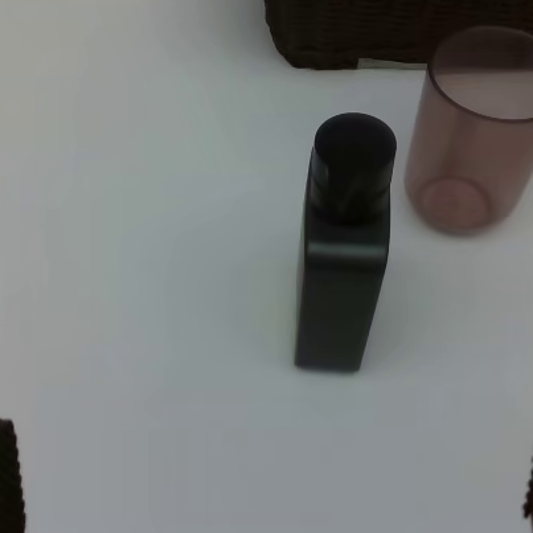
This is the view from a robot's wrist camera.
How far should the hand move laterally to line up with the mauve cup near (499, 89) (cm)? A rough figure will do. Roughly 12 cm to the right.
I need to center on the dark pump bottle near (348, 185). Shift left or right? From what I can see, right.
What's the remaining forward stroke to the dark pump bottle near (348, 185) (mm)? About 180 mm, forward only.
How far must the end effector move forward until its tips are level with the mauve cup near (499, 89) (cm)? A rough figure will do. 29 cm more.
